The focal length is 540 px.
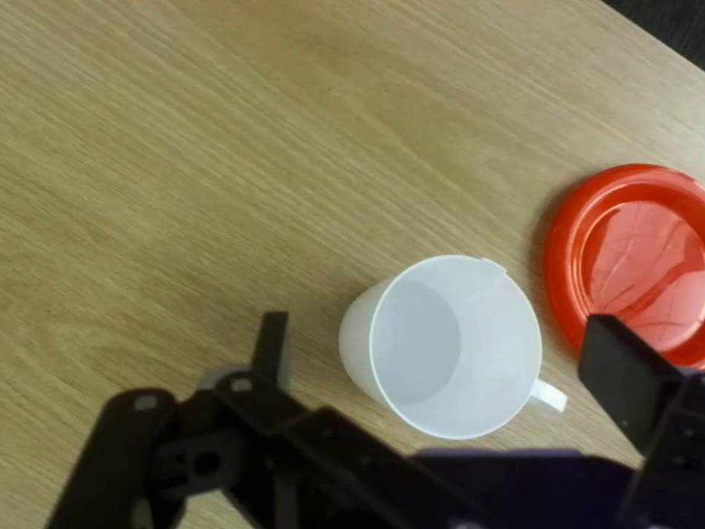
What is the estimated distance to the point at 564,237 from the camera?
1.026 feet

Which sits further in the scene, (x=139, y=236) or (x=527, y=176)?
(x=527, y=176)

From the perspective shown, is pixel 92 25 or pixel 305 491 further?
pixel 92 25

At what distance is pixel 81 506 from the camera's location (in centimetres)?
8.0

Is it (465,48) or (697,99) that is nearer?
(465,48)

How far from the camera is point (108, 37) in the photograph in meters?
0.282

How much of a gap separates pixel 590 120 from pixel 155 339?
0.285 metres

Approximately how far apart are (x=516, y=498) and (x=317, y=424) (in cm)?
3.4

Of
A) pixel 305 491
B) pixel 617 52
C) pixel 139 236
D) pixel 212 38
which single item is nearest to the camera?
pixel 305 491

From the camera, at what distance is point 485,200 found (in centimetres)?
31.5

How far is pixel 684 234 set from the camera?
335mm

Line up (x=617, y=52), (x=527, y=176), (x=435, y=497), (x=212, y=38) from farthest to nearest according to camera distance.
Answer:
(x=617, y=52)
(x=527, y=176)
(x=212, y=38)
(x=435, y=497)

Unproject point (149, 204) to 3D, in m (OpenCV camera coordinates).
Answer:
(-0.104, -0.031, 0.274)

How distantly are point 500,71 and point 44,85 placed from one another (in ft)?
0.833

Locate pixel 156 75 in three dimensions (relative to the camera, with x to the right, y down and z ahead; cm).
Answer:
(-10.4, -10.0, 28.4)

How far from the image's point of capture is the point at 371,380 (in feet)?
0.695

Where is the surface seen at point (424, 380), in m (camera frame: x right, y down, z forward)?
(0.038, 0.061, 0.282)

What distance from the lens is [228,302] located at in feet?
0.905

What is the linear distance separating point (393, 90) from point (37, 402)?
0.811ft

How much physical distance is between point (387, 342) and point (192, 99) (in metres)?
0.166

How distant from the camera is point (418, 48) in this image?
1.048 feet

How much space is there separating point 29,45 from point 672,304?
0.386 metres

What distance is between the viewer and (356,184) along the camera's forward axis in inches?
11.80
